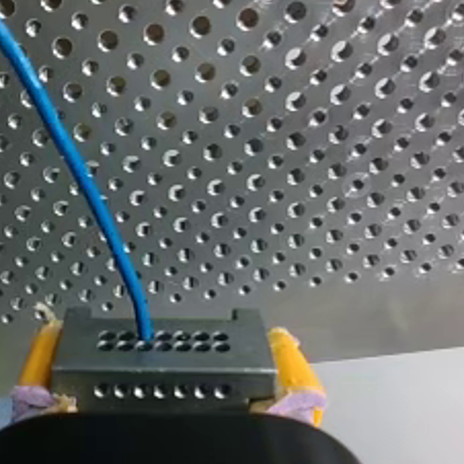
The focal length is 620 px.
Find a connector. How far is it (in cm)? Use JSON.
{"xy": [161, 354], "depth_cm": 11.5}
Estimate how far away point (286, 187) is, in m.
0.314
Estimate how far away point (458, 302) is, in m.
0.364
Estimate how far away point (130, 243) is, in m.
0.338
